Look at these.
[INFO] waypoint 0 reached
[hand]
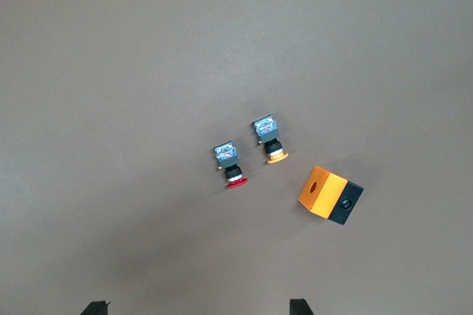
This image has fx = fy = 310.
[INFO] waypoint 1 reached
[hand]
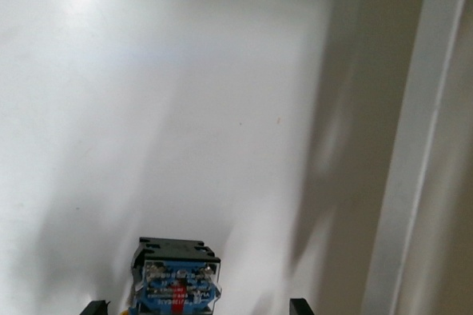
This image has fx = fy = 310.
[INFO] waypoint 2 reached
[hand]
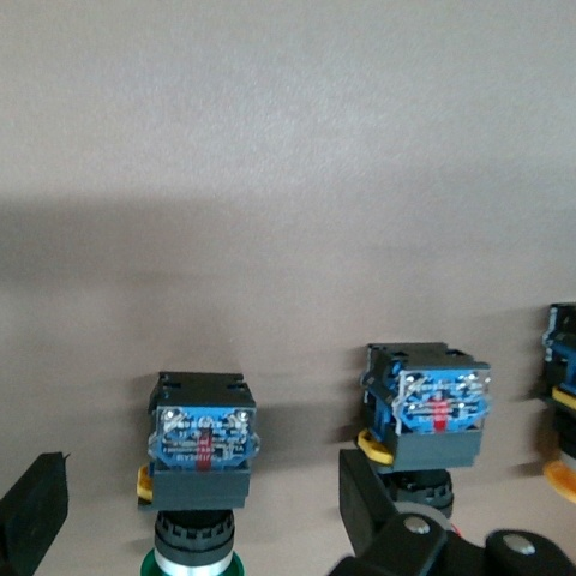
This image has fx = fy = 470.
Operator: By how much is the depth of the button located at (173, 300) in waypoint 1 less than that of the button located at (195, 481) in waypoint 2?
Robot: 2.4 cm
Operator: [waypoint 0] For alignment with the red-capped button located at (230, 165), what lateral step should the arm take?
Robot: right by 3.4 cm
